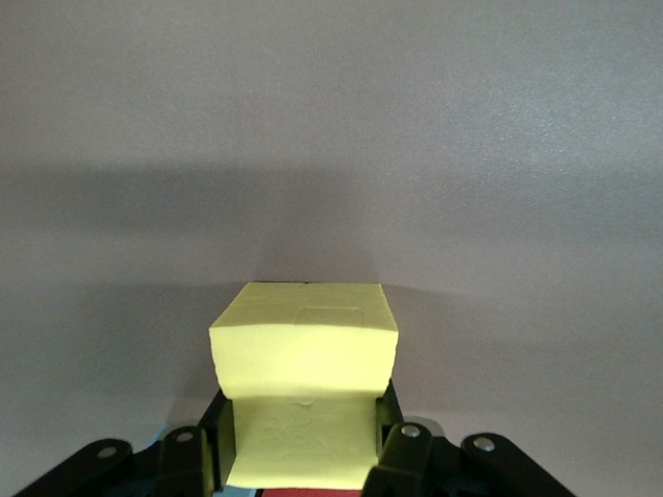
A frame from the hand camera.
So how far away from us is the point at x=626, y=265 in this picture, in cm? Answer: 18
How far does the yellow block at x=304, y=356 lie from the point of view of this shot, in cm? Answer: 13
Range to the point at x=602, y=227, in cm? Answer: 17
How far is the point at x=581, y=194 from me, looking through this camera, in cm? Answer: 17
